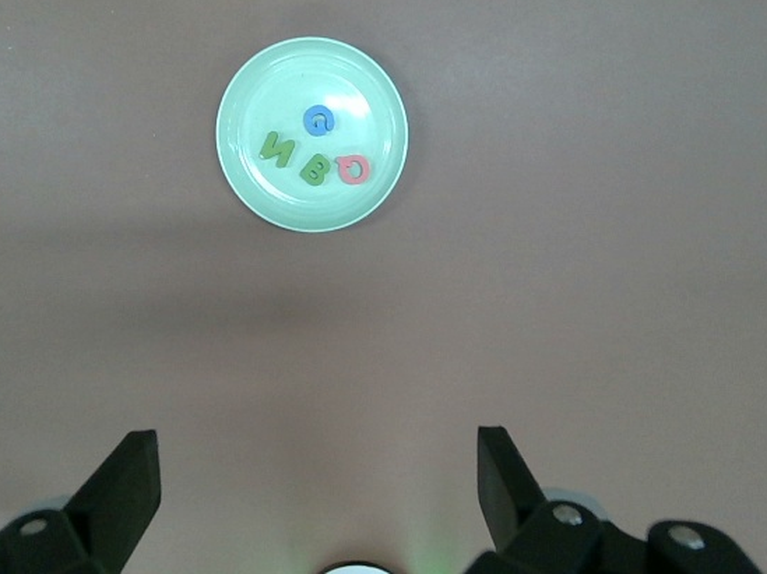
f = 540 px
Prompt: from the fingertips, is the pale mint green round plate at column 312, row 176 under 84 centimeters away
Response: Yes.

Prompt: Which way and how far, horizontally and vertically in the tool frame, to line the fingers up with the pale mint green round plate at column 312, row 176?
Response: Left by 3.0 centimeters and up by 8.0 centimeters.

